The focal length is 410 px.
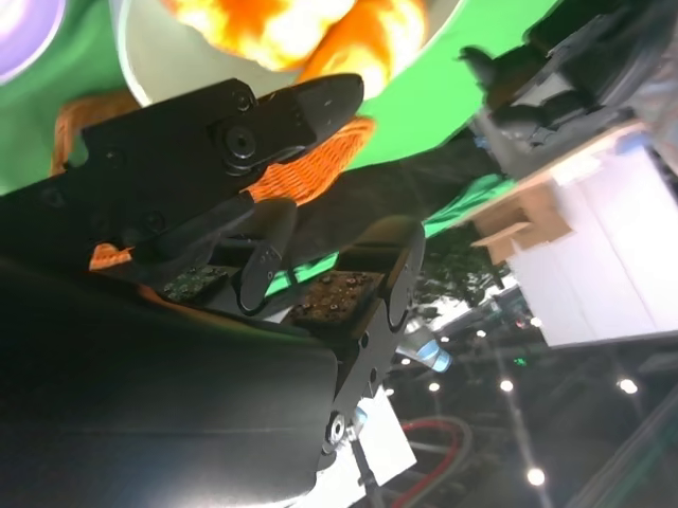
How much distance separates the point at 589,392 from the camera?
4314 mm

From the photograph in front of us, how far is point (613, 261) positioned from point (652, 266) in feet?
0.57

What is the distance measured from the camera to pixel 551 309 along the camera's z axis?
262.9 cm

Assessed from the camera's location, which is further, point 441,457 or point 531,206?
point 441,457

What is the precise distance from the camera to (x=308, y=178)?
50.1 centimetres

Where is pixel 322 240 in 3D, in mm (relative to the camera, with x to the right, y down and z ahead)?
(-55, -29, 1003)

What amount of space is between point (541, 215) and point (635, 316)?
76.2 cm

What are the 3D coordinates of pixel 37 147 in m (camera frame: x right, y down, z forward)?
(-0.247, -0.084, 0.327)

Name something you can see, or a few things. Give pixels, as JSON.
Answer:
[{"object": "bowl", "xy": [142, 64]}]

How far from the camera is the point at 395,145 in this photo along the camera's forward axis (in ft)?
2.37

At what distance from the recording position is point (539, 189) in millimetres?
2266

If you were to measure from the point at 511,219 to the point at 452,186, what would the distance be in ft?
4.03

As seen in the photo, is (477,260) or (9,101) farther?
(477,260)

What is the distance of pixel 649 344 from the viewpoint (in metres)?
4.40

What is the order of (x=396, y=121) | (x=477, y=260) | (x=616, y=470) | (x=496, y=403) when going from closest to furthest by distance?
(x=396, y=121) → (x=616, y=470) → (x=477, y=260) → (x=496, y=403)

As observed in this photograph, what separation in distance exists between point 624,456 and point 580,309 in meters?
1.39

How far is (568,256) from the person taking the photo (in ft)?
7.92

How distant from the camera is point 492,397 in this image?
16.986 feet
